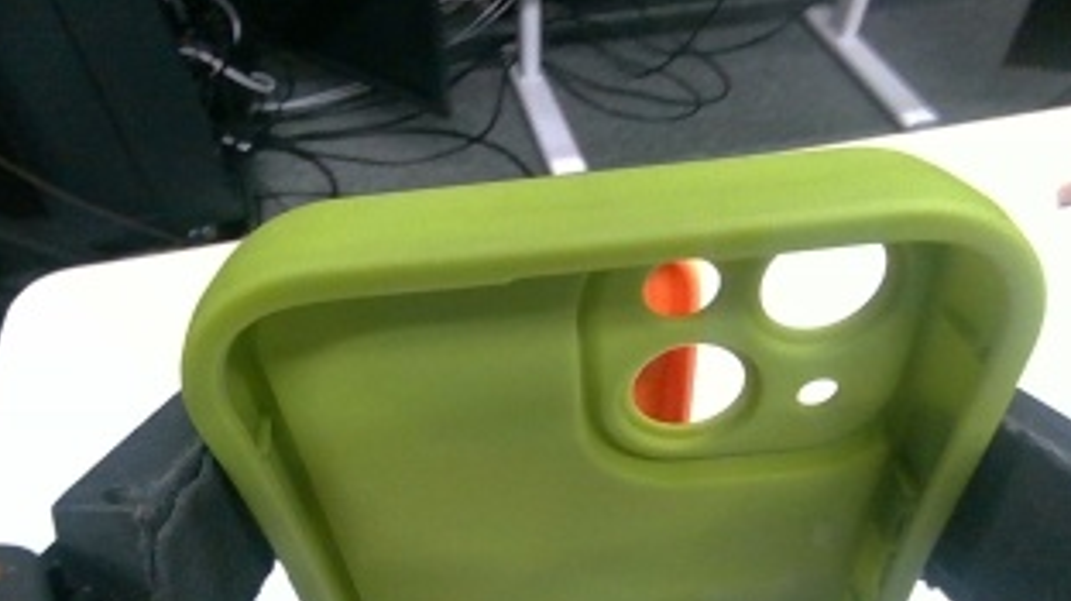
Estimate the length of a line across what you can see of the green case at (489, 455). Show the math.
Real size ≈ 7.7 cm
Edges: (217, 455), (980, 455)
Apparent size = 980 − 217 = 763 px
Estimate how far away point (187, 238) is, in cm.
125.7
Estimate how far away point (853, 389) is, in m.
0.082
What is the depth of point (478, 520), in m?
0.089
